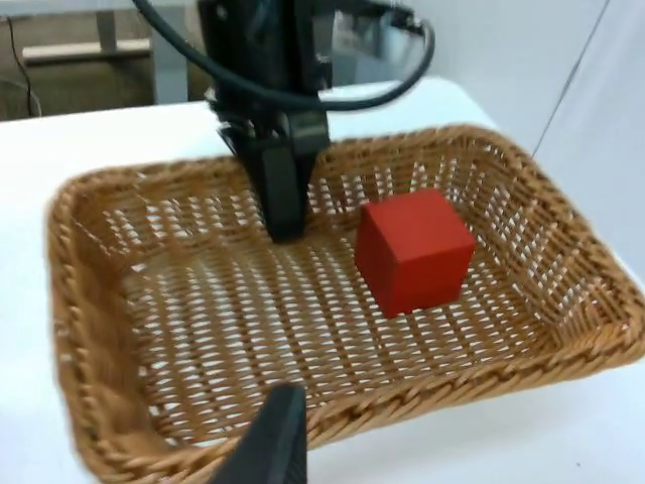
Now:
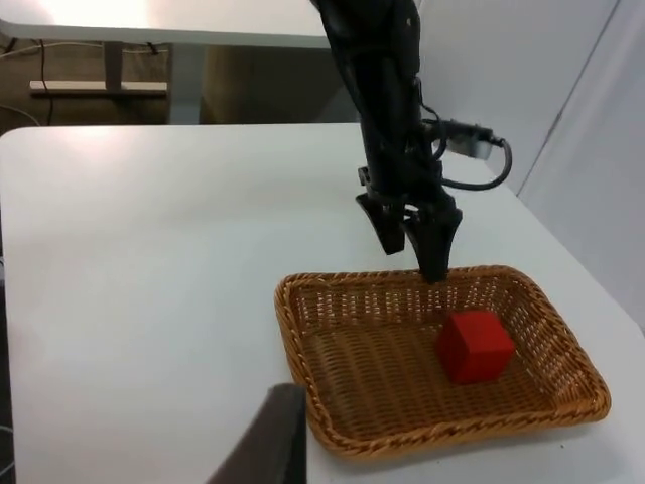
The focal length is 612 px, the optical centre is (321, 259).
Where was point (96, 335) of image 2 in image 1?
[53, 368]
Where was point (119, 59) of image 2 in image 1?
[111, 18]
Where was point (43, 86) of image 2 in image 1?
[35, 52]
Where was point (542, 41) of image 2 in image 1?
out of view
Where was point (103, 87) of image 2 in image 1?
[98, 49]
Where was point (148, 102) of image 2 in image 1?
[145, 61]
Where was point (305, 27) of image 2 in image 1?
out of view
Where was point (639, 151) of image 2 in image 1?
out of view
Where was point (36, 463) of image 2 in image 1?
out of view
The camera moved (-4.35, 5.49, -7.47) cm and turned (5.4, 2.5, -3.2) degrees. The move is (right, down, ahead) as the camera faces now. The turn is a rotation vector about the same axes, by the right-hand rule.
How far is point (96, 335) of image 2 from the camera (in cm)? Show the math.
Match in image 1: (53, 368)
Lens distortion: small
Without the rotation = (53, 368) rotated by (-5.4, -2.5, 3.2) degrees = (7, 415)
Parallax in x = 7 - 96 = -89 px
Pixels from centre = 7 - 321 = -314 px
Depth = (focal length × move right - pixels from centre × move ahead) / parallax = (612 × (-4.35) - (-314) × (-7.47)) / (-89) = (-2662.2 - 2345.58) / (-89) = -5007.78 / (-89) = 56.3 cm
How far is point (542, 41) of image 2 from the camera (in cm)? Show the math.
Match in image 1: out of view, so can't triangulate
Depth ≈ 84.8 cm
